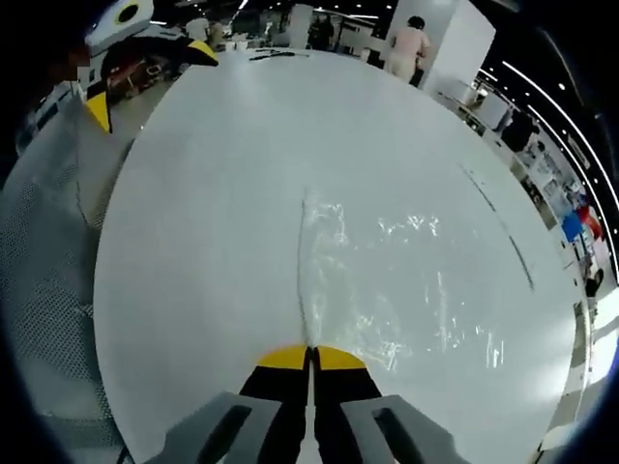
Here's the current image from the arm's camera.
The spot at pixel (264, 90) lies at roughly 32 cm from the camera.
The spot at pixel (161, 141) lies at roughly 20 cm from the camera.
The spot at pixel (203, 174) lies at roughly 18 cm from the camera.
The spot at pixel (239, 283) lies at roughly 13 cm from the camera.
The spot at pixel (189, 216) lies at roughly 15 cm from the camera.
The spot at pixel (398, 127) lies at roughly 32 cm from the camera.
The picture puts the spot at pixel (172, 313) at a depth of 11 cm.
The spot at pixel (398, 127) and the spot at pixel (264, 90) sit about 28 cm from each other.
